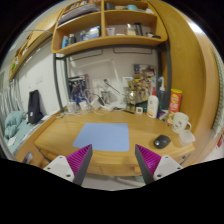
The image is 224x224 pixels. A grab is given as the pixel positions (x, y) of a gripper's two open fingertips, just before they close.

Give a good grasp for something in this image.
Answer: [[152, 139], [165, 151]]

